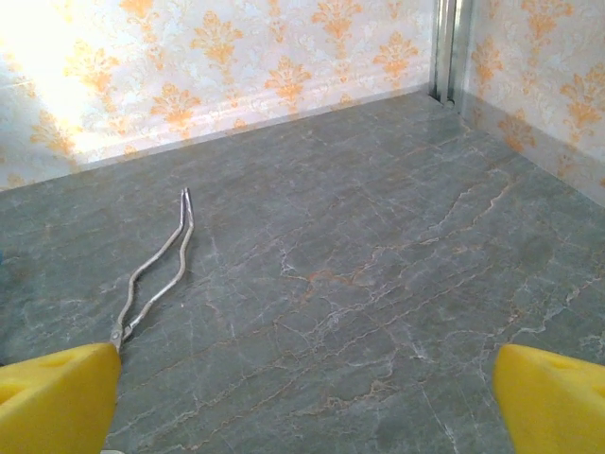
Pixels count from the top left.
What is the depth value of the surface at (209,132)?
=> It's about 47.4 cm away.
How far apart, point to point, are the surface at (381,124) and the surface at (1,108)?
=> Straight line: 42.3 cm.
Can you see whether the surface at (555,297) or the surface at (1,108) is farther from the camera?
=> I think the surface at (1,108).
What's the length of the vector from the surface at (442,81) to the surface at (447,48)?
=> Straight line: 3.9 cm.
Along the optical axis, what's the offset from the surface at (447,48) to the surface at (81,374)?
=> About -38.0 cm.
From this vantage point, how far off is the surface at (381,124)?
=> Around 40.8 cm.
